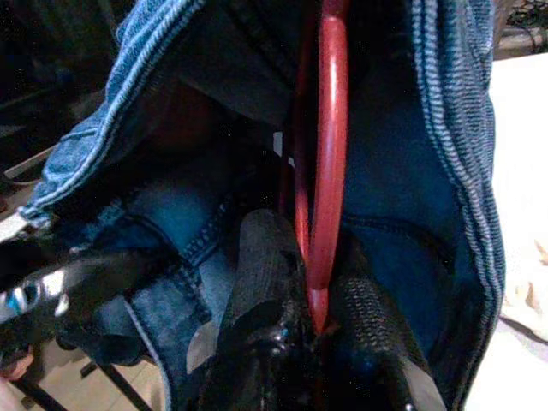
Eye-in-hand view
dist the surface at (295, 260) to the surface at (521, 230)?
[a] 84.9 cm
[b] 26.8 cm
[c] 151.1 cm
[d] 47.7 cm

b

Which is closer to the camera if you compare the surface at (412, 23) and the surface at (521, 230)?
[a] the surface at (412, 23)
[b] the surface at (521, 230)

a

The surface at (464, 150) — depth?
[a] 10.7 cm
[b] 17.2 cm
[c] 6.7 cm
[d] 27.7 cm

c

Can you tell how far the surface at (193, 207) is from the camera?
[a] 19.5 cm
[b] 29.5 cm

a

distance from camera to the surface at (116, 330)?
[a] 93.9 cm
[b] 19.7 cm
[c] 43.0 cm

b

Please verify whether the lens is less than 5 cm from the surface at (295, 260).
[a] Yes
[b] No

b

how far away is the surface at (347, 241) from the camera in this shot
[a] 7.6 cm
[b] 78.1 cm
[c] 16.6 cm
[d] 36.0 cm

a

